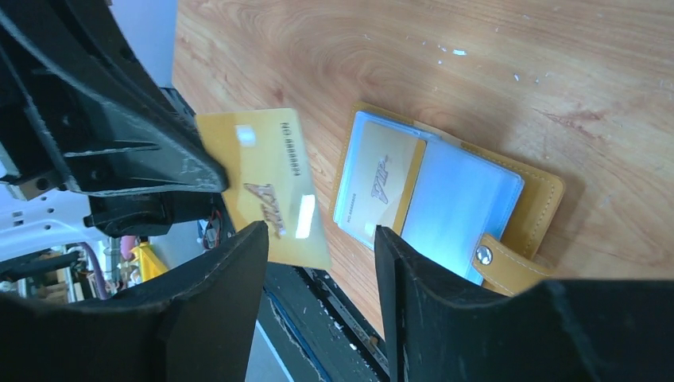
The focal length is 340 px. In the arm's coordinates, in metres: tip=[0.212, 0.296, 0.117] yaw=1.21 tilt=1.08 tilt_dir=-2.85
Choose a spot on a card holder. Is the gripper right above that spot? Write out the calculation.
Card holder: at (511, 272)
Going straight down, the gripper lands at: (432, 208)
Offset right in the image ~ 0.052 m
Offset up in the image ~ -0.022 m
Image right, in the arm's axes = (cos(yaw), sin(yaw)) = (cos(1.21), sin(1.21)) = (0.353, 0.936)
Image up, in the arm's axes = (-sin(yaw), cos(yaw)) = (-0.936, 0.353)
Move = offset right * image right + offset up * image up = 0.052 * (0.353, 0.936) + (-0.022) * (-0.936, 0.353) = (0.039, 0.041) m
New position = tip + move = (0.212, 0.296) + (0.039, 0.041) = (0.251, 0.337) m
Distance to move = sqrt(0.039**2 + 0.041**2) = 0.057 m
Lined up (within 0.02 m)? 0.057 >= 0.02, so no
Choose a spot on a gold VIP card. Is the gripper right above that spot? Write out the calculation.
Gold VIP card: at (253, 139)
Going straight down, the gripper lands at: (432, 208)
Offset right in the image ~ -0.024 m
Offset up in the image ~ 0.040 m
Image right, in the arm's axes = (cos(yaw), sin(yaw)) = (cos(1.21), sin(1.21)) = (0.353, 0.936)
Image up, in the arm's axes = (-sin(yaw), cos(yaw)) = (-0.936, 0.353)
Move = offset right * image right + offset up * image up = -0.024 * (0.353, 0.936) + 0.040 * (-0.936, 0.353) = (-0.046, -0.008) m
New position = tip + move = (0.212, 0.296) + (-0.046, -0.008) = (0.166, 0.288) m
Distance to move = sqrt((-0.046)**2 + (-0.008)**2) = 0.047 m
Lined up (within 0.02 m)? 0.047 >= 0.02, so no
